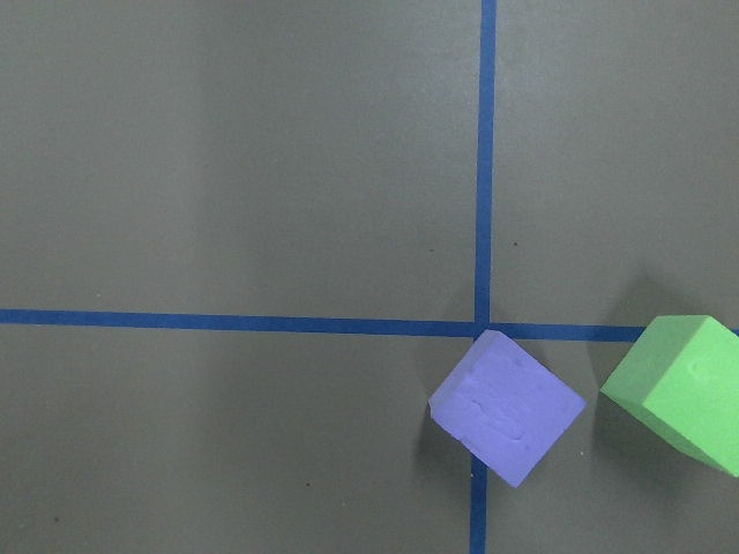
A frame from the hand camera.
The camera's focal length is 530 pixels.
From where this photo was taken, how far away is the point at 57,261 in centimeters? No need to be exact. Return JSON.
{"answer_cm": 37}
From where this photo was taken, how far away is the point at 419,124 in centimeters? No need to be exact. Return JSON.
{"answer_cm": 36}
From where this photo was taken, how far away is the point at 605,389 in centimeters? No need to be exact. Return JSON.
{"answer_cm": 33}
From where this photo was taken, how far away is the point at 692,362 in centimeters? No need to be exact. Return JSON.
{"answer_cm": 28}
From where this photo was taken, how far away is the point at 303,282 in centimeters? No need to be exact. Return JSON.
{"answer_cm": 36}
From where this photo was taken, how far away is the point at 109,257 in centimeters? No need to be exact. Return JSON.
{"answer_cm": 37}
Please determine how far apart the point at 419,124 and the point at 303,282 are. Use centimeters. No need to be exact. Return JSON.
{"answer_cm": 13}
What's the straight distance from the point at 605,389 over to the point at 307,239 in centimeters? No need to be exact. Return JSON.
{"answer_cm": 21}
